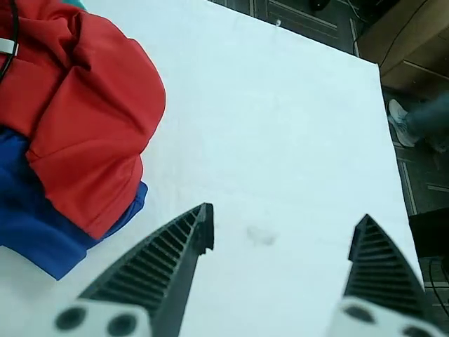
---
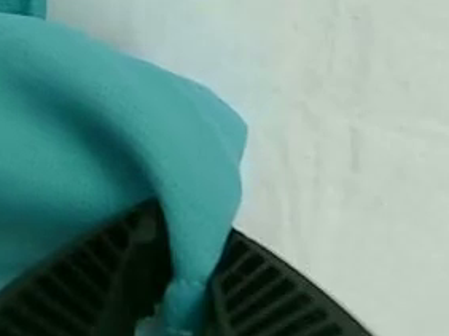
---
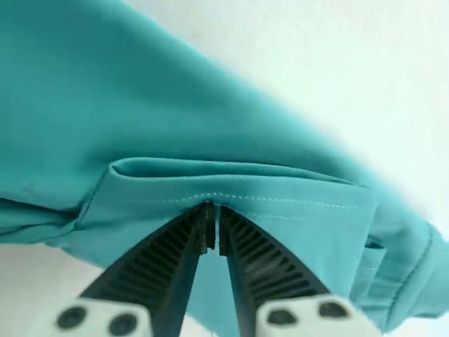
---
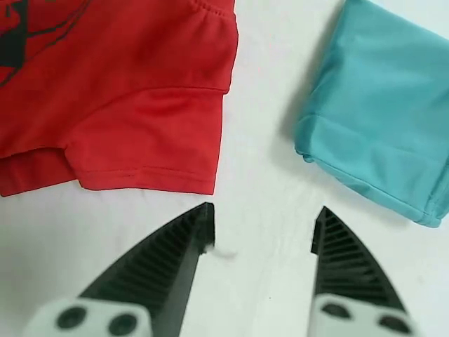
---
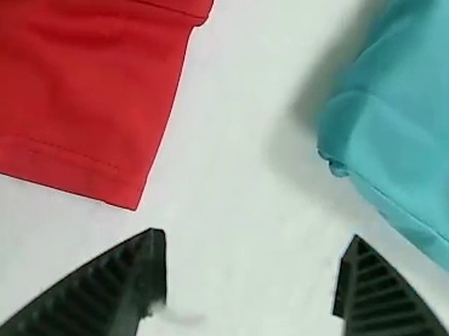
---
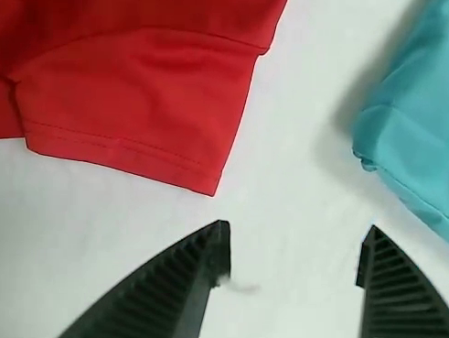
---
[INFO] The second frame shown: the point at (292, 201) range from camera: 0.24 metres
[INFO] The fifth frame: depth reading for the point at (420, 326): 0.10 metres
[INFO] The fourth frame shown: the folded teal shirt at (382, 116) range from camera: 0.25 metres
